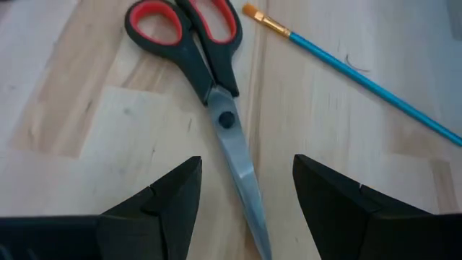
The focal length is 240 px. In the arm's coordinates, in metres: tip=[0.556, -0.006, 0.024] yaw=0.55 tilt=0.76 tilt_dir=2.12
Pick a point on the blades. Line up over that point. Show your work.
Blades: pixel (242, 173)
Where the gripper would land: (249, 179)
Offset right in the image: about -0.004 m
Offset up in the image: about 0.003 m
Image right, in the arm's axes = (cos(yaw), sin(yaw)) = (cos(0.55), sin(0.55)) = (0.853, 0.523)
Image up, in the arm's axes = (-sin(yaw), cos(yaw)) = (-0.523, 0.853)
Move = offset right * image right + offset up * image up = -0.004 * (0.853, 0.523) + 0.003 * (-0.523, 0.853) = (-0.005, 0.000) m
New position = tip + move = (0.556, -0.006) + (-0.005, 0.000) = (0.551, -0.006) m
Length of the move = sqrt((-0.005)^2 + 0.000^2) = 0.005 m
Lined up before moving (within 0.02 m)? 0.005 < 0.02, so yes
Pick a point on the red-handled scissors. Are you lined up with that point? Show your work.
Red-handled scissors: pixel (216, 94)
Where the gripper would land: (249, 179)
Offset right in the image: about -0.020 m
Offset up in the image: about 0.052 m
Image right, in the arm's axes = (cos(yaw), sin(yaw)) = (cos(0.55), sin(0.55)) = (0.853, 0.523)
Image up, in the arm's axes = (-sin(yaw), cos(yaw)) = (-0.523, 0.853)
Move = offset right * image right + offset up * image up = -0.020 * (0.853, 0.523) + 0.052 * (-0.523, 0.853) = (-0.044, 0.034) m
New position = tip + move = (0.556, -0.006) + (-0.044, 0.034) = (0.512, 0.028) m
Length of the move = sqrt((-0.044)^2 + 0.034^2) = 0.056 m
Lined up (within 0.02 m)? 0.056 >= 0.02, so no
